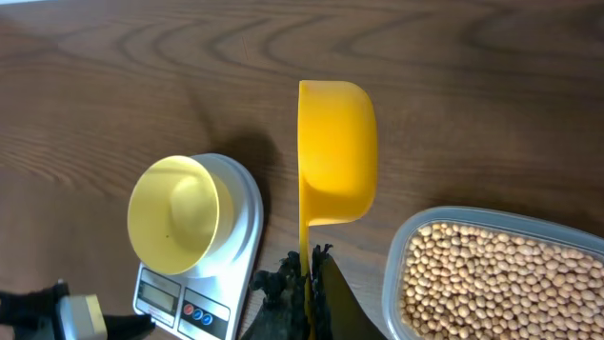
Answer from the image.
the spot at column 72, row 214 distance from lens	48.7cm
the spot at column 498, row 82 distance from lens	30.0cm
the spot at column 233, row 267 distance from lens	34.2cm
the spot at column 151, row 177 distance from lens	33.4cm
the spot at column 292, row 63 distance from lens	38.6cm
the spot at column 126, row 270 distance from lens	42.8cm
